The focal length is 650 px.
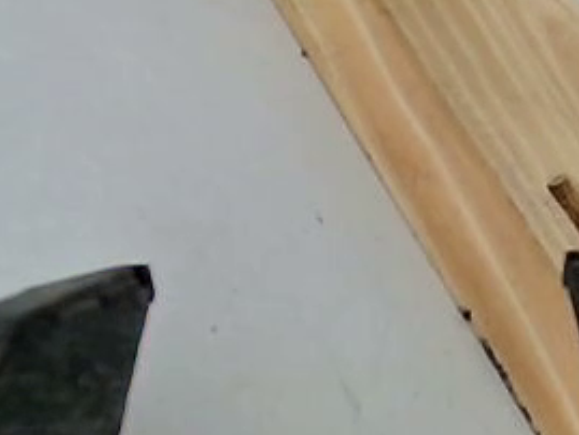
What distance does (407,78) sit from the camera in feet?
0.626

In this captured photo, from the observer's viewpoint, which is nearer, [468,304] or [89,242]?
[89,242]

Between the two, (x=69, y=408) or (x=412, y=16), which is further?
(x=412, y=16)

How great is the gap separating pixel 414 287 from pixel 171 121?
0.076m

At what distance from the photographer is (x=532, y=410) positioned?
164 mm

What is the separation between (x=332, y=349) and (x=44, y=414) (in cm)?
8.3

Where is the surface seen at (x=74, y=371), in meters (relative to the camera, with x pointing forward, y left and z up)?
(0.076, 0.025, -0.018)

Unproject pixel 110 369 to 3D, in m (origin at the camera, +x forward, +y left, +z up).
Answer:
(0.086, 0.023, -0.020)

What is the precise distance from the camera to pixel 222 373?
0.126m

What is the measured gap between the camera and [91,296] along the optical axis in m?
0.080

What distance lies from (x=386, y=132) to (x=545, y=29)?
0.467 feet

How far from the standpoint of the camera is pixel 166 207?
0.142m

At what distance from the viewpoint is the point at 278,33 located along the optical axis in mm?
207

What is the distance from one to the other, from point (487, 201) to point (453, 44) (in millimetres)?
66

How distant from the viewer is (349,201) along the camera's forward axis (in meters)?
0.179

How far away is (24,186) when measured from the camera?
128 millimetres

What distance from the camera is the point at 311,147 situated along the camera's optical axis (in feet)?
0.600

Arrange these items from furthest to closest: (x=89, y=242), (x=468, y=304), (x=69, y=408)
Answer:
1. (x=468, y=304)
2. (x=89, y=242)
3. (x=69, y=408)

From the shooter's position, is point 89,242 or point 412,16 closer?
point 89,242

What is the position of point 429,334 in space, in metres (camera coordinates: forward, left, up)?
(0.165, -0.036, -0.030)

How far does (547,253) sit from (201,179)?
0.309 ft

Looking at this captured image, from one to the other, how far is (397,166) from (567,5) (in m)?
0.199

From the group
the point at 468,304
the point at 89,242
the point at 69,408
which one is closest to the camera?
the point at 69,408
